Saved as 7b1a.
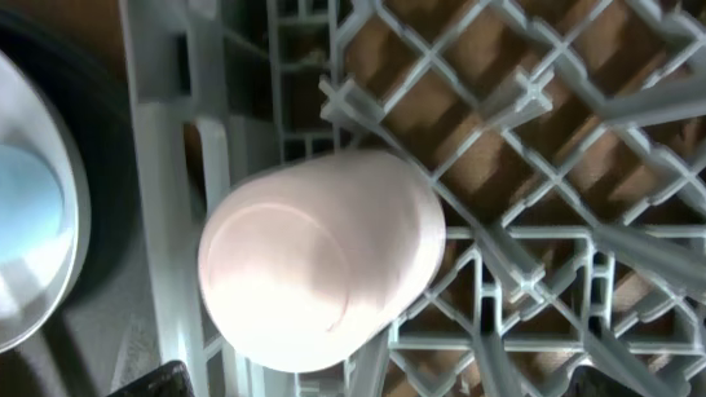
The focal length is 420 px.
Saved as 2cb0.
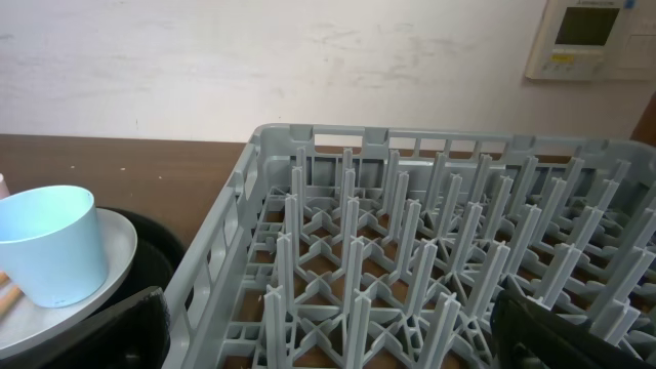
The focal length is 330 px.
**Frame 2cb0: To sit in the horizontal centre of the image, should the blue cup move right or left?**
right

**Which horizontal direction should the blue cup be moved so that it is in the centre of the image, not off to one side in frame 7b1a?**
right

